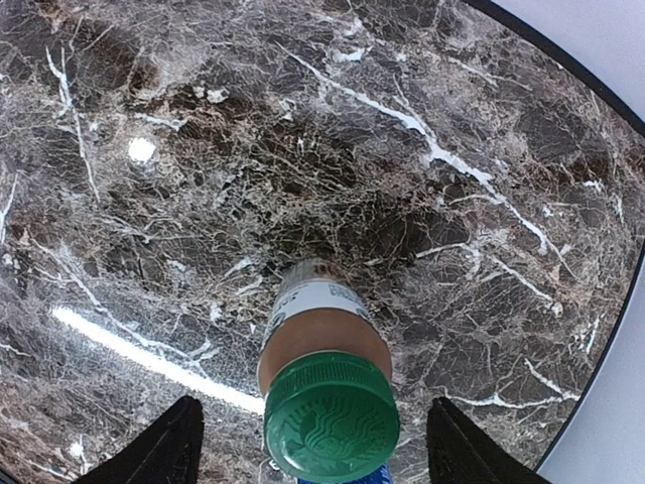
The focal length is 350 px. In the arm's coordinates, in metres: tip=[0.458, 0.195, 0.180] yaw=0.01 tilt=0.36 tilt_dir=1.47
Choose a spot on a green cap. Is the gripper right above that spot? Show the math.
Green cap: pixel (330, 410)
Going straight down, the gripper lands at: (314, 418)
Error right in the image ≈ 0.004 m
Error up in the image ≈ 0.008 m
Image right, in the arm's axes = (cos(yaw), sin(yaw)) = (cos(0.01), sin(0.01)) = (1.000, 0.010)
Image up, in the arm's axes = (-sin(yaw), cos(yaw)) = (-0.010, 1.000)
Move = error right × image right + error up × image up = 0.004 × (1.000, 0.010) + 0.008 × (-0.010, 1.000) = (0.004, 0.008) m
Goal = tip + move = (0.458, 0.195) + (0.004, 0.008) = (0.462, 0.203) m
Length of the move = √(0.004² + 0.008²) = 0.009 m
Lined up (within 0.02 m)? 0.009 < 0.02, so yes
